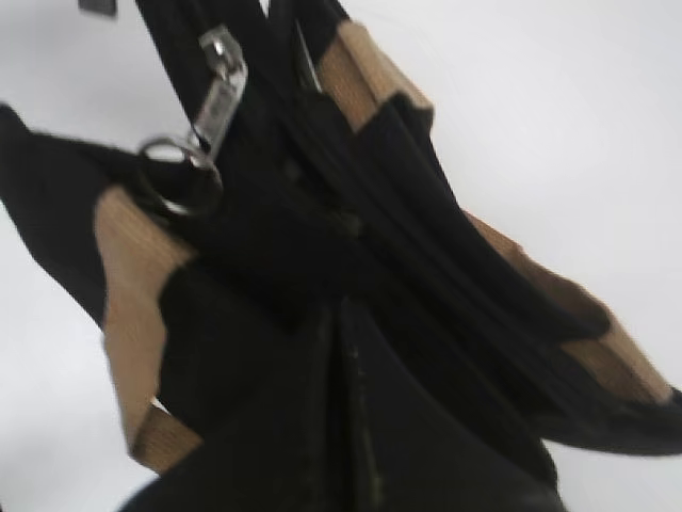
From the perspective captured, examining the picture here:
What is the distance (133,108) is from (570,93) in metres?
0.296

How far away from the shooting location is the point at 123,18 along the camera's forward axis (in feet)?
1.082

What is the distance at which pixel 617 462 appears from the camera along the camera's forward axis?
0.339 metres

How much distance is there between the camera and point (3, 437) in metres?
0.286

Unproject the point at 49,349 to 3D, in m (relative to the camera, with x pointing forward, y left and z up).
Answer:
(0.298, 0.166, -0.063)

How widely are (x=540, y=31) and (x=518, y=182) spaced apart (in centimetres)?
11.5

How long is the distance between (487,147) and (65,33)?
278 millimetres

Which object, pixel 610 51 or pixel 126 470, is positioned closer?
pixel 126 470

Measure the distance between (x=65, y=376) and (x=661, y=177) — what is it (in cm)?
41.1

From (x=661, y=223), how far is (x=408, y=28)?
225 mm

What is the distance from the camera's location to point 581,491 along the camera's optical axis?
0.332 meters

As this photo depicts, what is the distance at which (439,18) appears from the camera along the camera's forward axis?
14.48 inches

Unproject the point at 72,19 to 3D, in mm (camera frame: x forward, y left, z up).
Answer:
(324, 166, 134)

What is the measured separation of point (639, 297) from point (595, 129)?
12.1 cm

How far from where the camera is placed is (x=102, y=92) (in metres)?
0.321

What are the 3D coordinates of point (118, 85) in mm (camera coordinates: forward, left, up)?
(324, 138, 93)

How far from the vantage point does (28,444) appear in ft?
0.946

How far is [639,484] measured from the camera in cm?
33.9

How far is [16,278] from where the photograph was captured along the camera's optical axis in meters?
0.299
